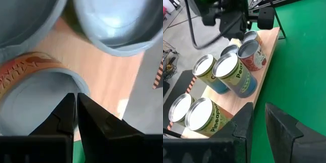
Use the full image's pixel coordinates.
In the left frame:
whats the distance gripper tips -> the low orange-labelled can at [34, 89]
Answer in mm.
Around 32 mm, I'd say.

